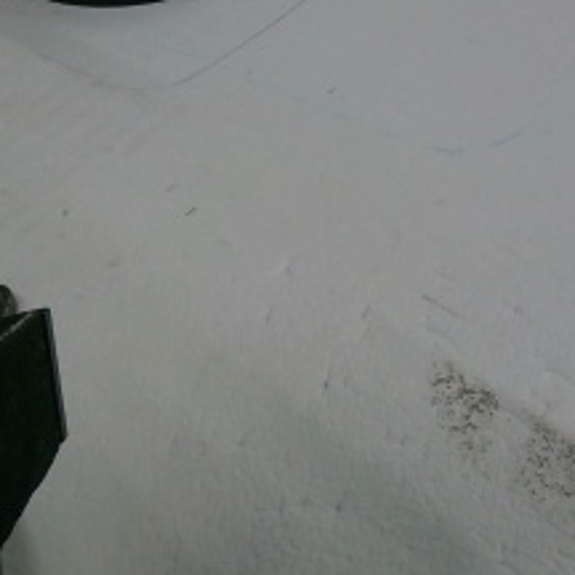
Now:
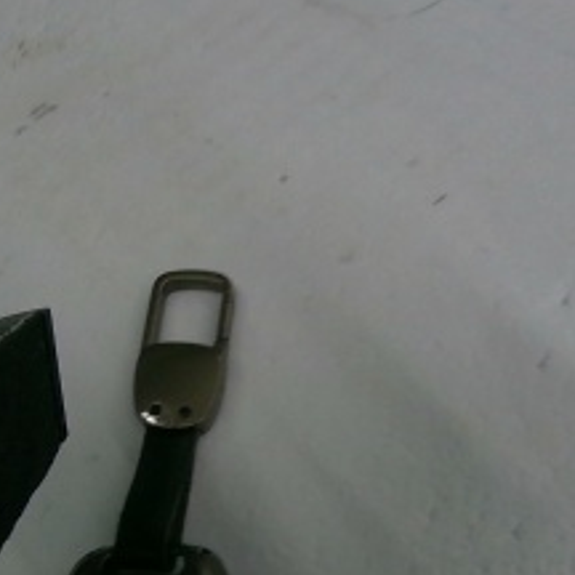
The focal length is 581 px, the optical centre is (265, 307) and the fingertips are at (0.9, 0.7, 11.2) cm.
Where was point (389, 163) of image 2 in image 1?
[152, 191]
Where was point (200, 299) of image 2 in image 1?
out of view
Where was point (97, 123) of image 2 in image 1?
out of view
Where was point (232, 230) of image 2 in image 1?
[19, 254]
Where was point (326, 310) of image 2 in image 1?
[93, 302]
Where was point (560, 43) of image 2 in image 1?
[291, 92]
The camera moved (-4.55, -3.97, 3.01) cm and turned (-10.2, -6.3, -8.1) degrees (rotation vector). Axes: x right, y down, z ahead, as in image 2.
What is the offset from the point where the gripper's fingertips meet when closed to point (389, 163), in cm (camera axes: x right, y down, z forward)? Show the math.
Same point in image 1: (152, 191)
Lens distortion: small
With the camera's turn undone = (152, 191) rotated by (10.2, 6.3, 8.1) degrees = (238, 70)
Disparity in x = 238 - 389 = -151 px
Pixels from centre = 238 - 265 = -27 px
Depth = (focal length * move right - pixels from centre * move ahead) / disparity = (581 * (-4.55) - (-27) * 3.01) / (-151) = (-2643.55 - (-81.27)) / (-151) = -2562.28 / (-151) = 17.0 cm
Right of the camera = (x - centre x) * depth / focal length = (389 - 265) * 17.0 / 581 = 3.6 cm
Down from the camera = (y - centre y) * depth / focal length = (163 - 307) * 17.0 / 581 = -4.2 cm
Offset = (right, down, depth) - fingertips = (3.6, -4.2, 17.0) - (0.9, 0.7, 11.2) = (2.7, -4.9, 5.8) cm
Is that point where the fingertips would close? no
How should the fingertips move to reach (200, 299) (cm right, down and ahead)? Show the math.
Same point in image 1: out of view, so can't triangulate
Depth by eye: about 15.1 cm
Right of the camera = (x - centre x) * depth / focal length = (200 - 265) * 15.1 / 581 = -1.7 cm
Down from the camera = (y - centre y) * depth / focal length = (299 - 307) * 15.1 / 581 = -0.2 cm
Offset = (right, down, depth) - fingertips = (-1.7, -0.2, 15.1) - (0.9, 0.7, 11.2) = (-2.6, -0.9, 3.9) cm
Is that point where the fingertips would close? no
